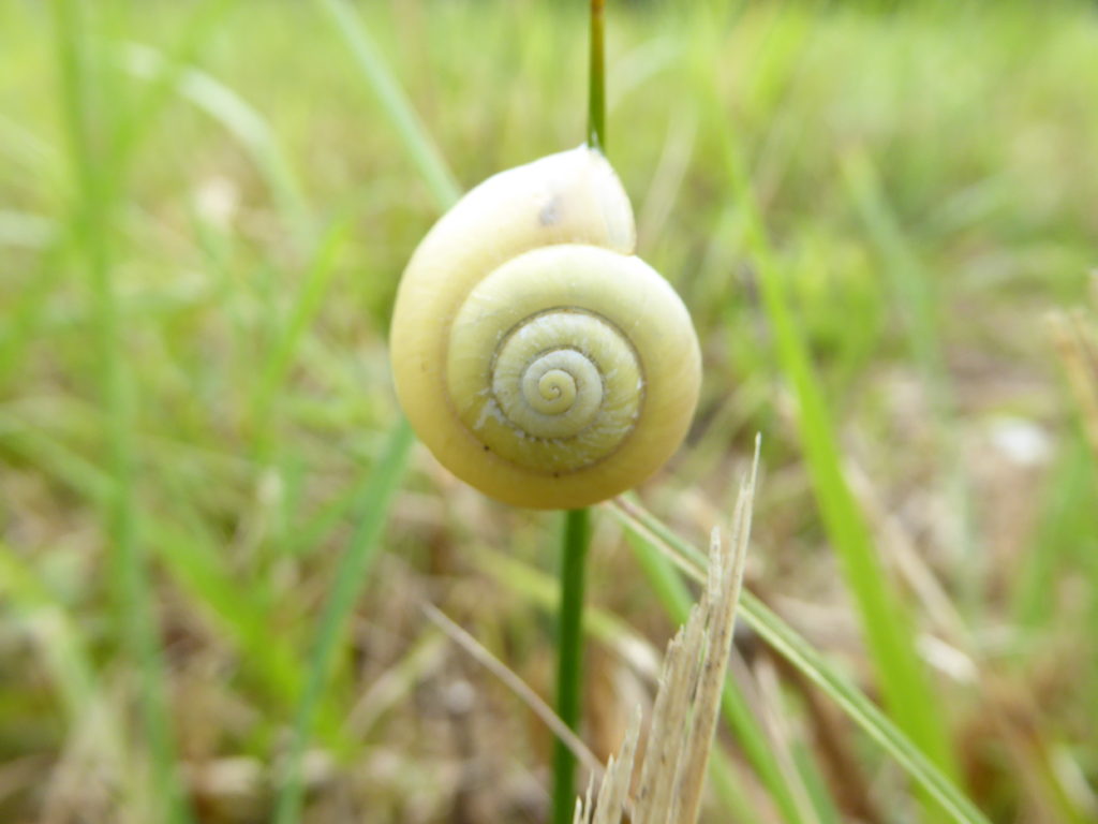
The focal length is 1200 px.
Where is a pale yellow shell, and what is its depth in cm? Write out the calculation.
Position in the image: (543, 340)
Opposite edges: (513, 170), (573, 505)
Size in the image = √((573 − 513)² + (505 − 170)²) = 340 px
Real size ≈ 2.2 cm
Distance from the camera = focal length × real size / size in the image = 1200 × 2.2 / 340 = 7.8 cm
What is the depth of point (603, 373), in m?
0.075
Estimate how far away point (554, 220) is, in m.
0.076
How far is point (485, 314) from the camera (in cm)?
7.6
